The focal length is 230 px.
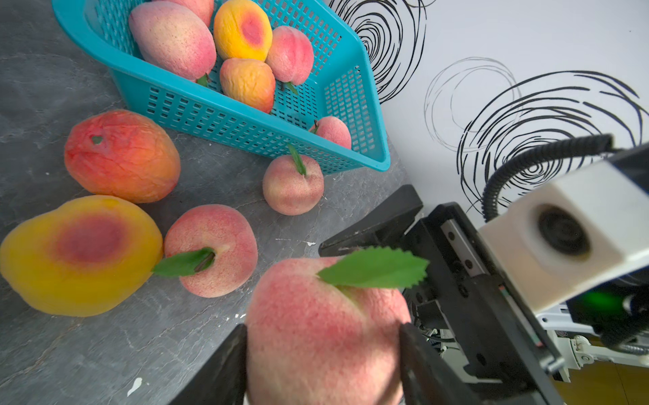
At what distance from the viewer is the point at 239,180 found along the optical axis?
0.295 m

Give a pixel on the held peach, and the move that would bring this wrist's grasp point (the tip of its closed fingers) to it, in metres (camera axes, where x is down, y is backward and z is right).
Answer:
(322, 333), offset (-0.009, 0.017, 0.000)

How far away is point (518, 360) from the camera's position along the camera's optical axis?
0.370 ft

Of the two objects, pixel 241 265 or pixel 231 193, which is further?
pixel 231 193

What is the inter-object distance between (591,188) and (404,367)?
0.299 ft

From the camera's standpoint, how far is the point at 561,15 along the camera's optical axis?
1.371ft

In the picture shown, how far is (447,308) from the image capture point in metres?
0.163

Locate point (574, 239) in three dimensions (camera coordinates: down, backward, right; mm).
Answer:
(13, -90, 100)

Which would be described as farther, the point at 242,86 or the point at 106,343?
the point at 242,86

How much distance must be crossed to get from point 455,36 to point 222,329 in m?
0.694

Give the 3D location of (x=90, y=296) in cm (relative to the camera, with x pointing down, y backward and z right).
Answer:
(5.4, -14.1, -14.5)

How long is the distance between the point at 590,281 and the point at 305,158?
0.256 m

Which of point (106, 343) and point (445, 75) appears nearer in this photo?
point (106, 343)

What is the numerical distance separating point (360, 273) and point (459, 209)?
0.375 ft

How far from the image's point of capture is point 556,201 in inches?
3.55

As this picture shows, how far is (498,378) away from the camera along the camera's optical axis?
5.00 inches

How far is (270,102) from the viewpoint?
293 millimetres

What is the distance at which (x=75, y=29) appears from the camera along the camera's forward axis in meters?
0.136
